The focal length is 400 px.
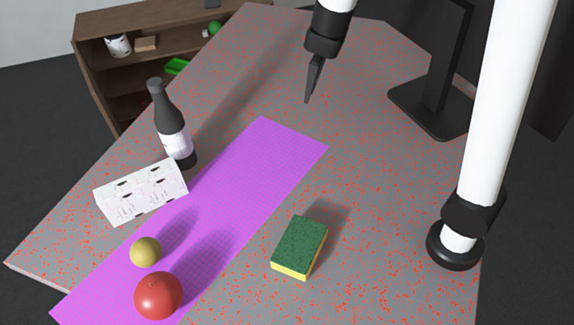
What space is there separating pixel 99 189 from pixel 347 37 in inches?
33.36

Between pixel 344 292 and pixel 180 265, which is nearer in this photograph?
pixel 344 292

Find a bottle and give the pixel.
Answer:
(171, 126)

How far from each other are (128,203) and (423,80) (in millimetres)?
793

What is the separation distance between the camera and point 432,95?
37.68 inches

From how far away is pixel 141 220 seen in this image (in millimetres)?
832

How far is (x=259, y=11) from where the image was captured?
1386 millimetres

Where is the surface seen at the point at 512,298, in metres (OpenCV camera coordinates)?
(0.891, 0.536, 1.566)

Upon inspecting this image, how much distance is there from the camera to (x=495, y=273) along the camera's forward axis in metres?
1.638

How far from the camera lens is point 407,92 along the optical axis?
40.67 inches

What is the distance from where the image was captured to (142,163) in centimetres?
94.0

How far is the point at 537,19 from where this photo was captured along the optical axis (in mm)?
396

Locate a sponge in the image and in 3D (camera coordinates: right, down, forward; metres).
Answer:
[299, 247], at (0.023, 0.157, 0.731)

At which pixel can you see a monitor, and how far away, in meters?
[464, 55], 0.854 meters

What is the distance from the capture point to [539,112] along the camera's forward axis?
2.428 ft

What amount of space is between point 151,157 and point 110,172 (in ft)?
0.317

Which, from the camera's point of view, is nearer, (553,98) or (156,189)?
(553,98)

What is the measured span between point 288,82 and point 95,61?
1.105 metres

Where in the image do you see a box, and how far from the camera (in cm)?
(141, 191), 79.7 cm

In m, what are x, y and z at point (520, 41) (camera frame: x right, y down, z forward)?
(0.244, -0.126, 0.414)

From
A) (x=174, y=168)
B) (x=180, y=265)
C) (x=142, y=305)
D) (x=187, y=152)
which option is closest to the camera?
(x=142, y=305)
